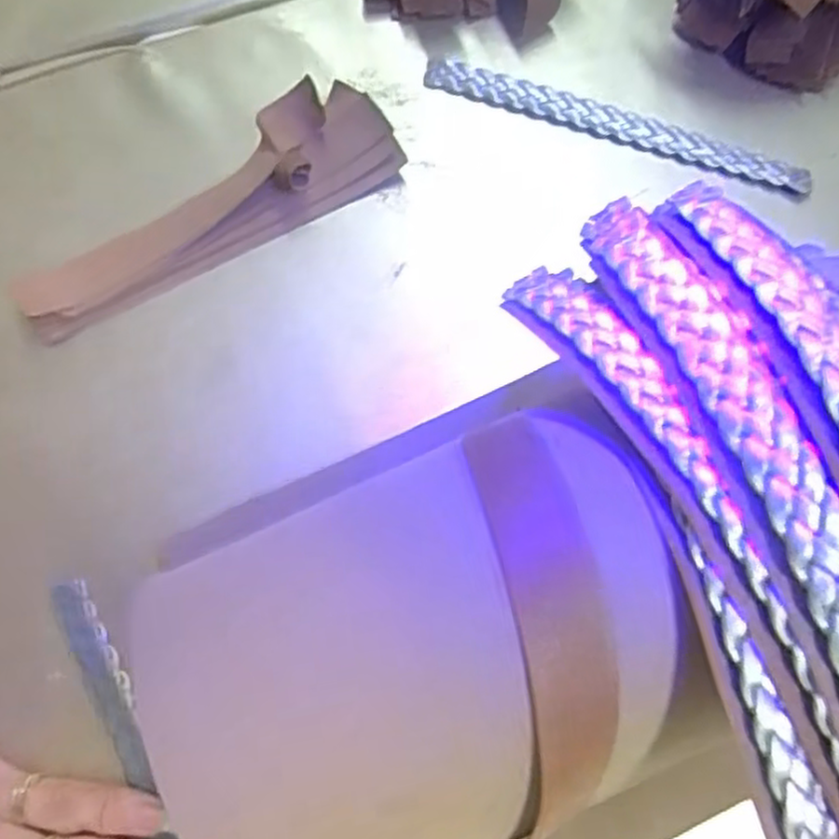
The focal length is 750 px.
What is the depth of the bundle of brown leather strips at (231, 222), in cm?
30.4
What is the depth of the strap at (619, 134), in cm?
32.0
